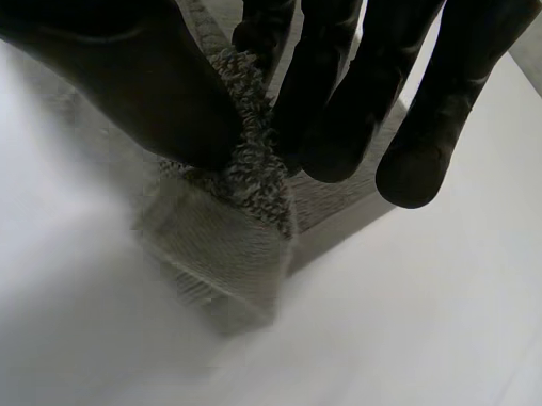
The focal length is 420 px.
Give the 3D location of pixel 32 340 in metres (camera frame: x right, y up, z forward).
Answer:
(-0.098, -0.057, 0.172)

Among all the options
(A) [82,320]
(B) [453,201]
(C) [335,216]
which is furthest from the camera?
(B) [453,201]

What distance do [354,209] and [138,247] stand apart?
0.149 m

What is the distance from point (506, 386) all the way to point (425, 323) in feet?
0.289

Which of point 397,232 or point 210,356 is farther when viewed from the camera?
point 397,232

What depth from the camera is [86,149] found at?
20.8 centimetres

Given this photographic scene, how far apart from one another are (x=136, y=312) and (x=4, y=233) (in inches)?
2.58

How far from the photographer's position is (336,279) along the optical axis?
25.5 cm

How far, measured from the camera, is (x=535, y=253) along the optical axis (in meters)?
0.391

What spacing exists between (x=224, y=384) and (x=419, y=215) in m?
0.198

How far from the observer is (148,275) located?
0.660 ft

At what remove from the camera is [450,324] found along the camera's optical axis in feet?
0.961

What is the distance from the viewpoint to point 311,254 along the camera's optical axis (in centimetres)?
25.4

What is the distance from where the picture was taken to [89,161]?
0.206 m

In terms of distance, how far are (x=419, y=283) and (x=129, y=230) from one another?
7.81 inches

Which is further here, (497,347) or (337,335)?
(497,347)

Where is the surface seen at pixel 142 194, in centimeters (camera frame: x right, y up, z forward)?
(-6.4, 0.4, 21.2)

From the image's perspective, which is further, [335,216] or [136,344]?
[335,216]

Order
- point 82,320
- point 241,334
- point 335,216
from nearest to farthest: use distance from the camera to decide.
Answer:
point 82,320 < point 241,334 < point 335,216

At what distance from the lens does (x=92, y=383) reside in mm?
176

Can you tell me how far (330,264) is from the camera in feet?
0.845

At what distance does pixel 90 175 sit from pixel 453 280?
10.20 inches

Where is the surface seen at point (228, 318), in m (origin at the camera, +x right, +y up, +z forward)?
(-0.021, -0.058, 0.212)
